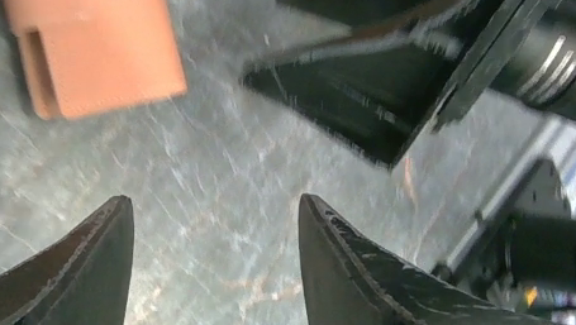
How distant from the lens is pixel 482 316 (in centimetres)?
6.9

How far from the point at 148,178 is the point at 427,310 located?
0.742 feet

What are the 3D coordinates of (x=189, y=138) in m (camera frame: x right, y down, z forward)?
(-0.055, -0.013, 0.298)

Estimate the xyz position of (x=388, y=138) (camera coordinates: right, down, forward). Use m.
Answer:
(0.043, -0.011, 0.247)

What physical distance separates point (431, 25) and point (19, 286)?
171 millimetres

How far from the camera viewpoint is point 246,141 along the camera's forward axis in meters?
0.324

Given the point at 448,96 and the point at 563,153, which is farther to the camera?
the point at 563,153

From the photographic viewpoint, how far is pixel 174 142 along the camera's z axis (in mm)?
292

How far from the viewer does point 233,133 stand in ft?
1.044

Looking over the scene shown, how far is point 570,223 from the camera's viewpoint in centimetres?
45.6

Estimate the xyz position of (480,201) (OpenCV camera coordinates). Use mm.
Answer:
(158, 32, 479)

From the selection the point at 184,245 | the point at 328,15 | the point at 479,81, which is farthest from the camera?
the point at 328,15

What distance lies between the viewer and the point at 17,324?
6.8 cm

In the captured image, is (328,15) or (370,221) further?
(370,221)

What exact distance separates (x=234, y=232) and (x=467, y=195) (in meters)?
0.231

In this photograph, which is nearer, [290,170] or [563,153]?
[290,170]

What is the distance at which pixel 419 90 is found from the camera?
0.758 ft

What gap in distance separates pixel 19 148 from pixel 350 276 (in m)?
0.201

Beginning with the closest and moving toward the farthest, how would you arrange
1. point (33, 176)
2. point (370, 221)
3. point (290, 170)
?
1. point (33, 176)
2. point (290, 170)
3. point (370, 221)

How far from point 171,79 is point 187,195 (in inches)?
2.59

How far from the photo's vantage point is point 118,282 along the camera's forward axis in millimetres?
124

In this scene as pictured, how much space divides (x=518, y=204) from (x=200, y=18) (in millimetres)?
338

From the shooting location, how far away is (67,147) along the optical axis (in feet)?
0.834
